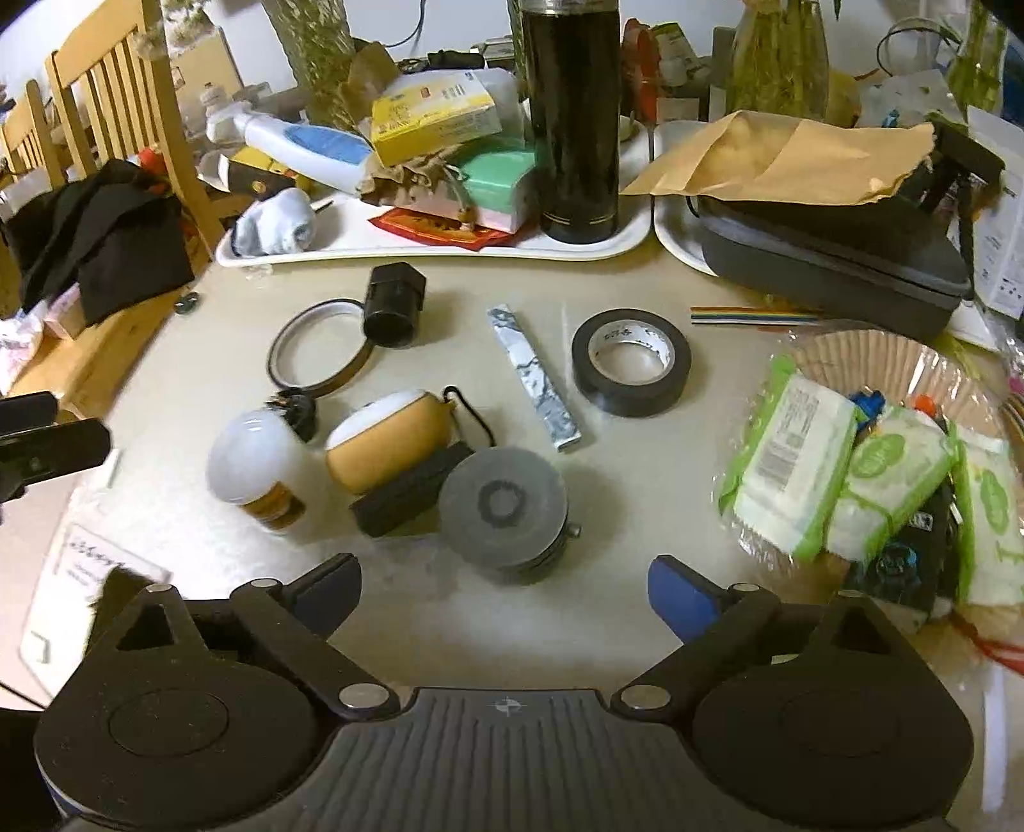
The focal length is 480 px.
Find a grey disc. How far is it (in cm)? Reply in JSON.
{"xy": [503, 507], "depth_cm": 20.9}
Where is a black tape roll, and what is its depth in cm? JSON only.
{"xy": [616, 397], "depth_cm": 26.0}
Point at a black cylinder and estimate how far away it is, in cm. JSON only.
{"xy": [570, 36], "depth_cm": 20.8}
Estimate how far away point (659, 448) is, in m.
0.256
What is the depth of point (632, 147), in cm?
41.7
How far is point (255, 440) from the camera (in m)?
0.217
